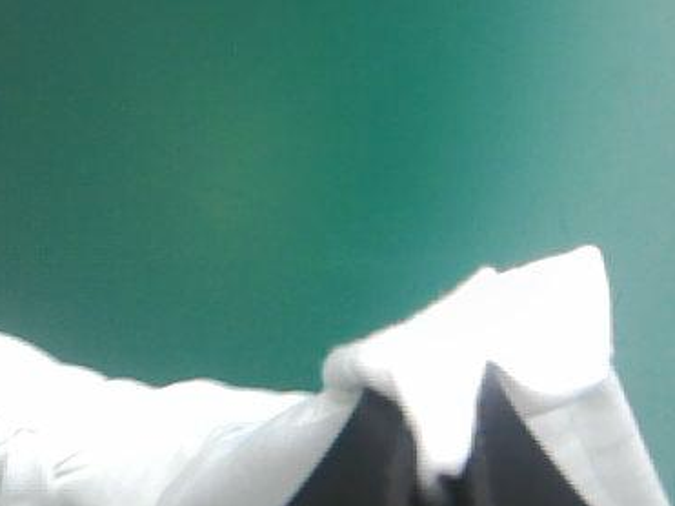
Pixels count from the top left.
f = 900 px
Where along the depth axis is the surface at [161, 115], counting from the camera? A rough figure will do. 0.63 m
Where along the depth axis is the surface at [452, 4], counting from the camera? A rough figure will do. 0.62 m
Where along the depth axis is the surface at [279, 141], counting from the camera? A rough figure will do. 0.59 m
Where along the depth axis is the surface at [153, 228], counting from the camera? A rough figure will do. 0.58 m
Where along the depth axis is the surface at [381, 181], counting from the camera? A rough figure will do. 0.56 m
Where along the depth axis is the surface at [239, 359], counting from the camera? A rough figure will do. 0.52 m
